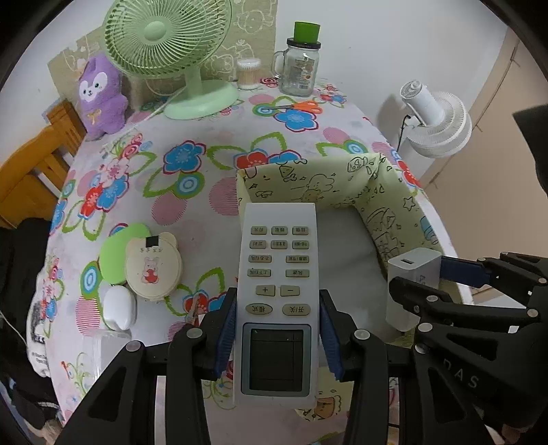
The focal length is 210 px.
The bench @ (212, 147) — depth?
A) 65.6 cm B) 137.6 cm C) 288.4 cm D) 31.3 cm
D) 31.3 cm
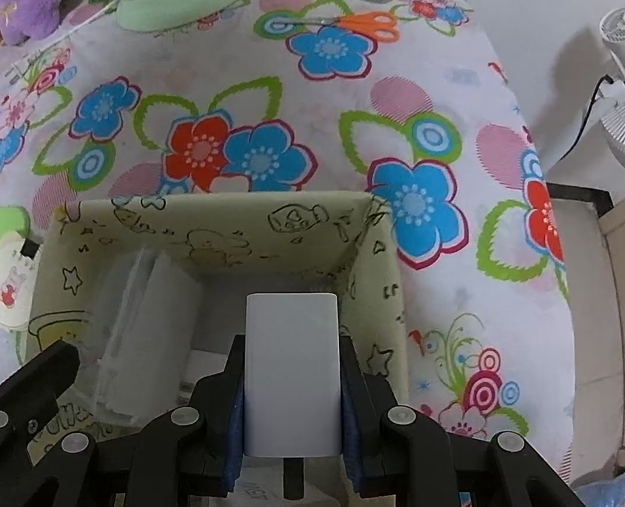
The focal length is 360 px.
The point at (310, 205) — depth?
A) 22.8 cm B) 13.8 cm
B) 13.8 cm
